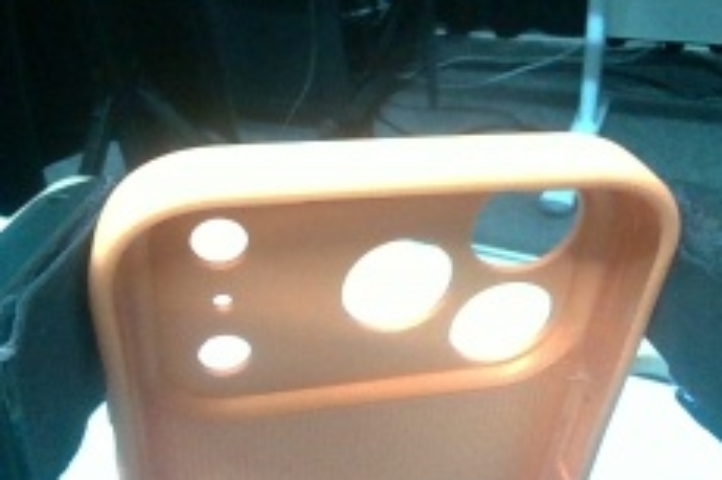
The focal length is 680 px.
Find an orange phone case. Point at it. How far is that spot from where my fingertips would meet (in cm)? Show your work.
Where the fingertips would meet: pixel (366, 219), depth ≈ 11.2 cm
Orange phone case: pixel (365, 378), depth ≈ 9.3 cm
Ahead = object depth − fingertip depth = 9.3 − 11.2 = -1.9 cm
Right of the fingertips ≈ -0.2 cm
Down from the fingertips ≈ 2.0 cm
Total distance = √(ahead² + right² + down²) = √((-1.9)² + (-0.2)² + 2.0²) = 2.8 cm
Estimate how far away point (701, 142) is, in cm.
161.2
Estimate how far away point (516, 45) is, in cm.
213.8
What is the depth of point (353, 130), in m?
1.802
